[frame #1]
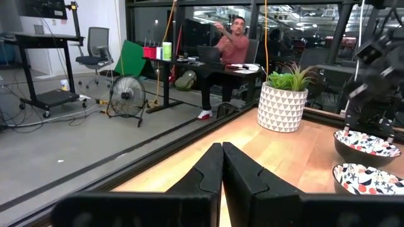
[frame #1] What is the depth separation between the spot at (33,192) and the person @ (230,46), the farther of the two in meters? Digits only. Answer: 0.93
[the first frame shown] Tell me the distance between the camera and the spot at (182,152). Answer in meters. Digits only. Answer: 0.45
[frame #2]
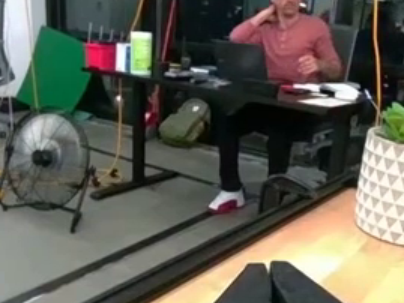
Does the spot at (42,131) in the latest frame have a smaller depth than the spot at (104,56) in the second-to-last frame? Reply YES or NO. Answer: YES.
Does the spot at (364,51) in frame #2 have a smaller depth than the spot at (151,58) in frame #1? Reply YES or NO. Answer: NO.
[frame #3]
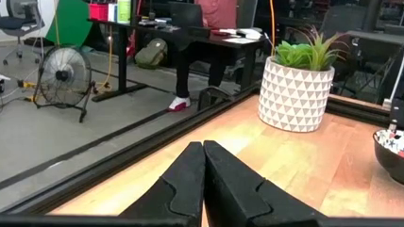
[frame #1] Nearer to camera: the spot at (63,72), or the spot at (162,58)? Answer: spot at (162,58)
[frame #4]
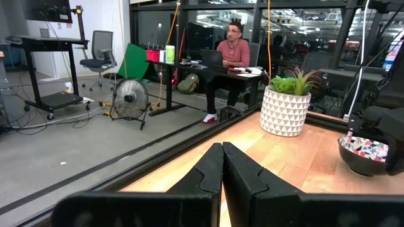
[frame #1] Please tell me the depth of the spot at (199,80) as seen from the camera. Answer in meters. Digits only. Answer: 3.51
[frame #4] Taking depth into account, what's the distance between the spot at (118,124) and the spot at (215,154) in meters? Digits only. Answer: 2.69
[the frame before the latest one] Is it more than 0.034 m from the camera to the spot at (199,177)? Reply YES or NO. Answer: YES.
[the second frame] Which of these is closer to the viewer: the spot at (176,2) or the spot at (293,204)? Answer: spot at (293,204)
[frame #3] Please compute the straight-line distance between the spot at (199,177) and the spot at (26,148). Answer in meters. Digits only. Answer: 2.19
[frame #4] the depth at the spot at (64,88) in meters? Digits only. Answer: 3.34
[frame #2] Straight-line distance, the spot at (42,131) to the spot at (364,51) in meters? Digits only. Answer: 1.99
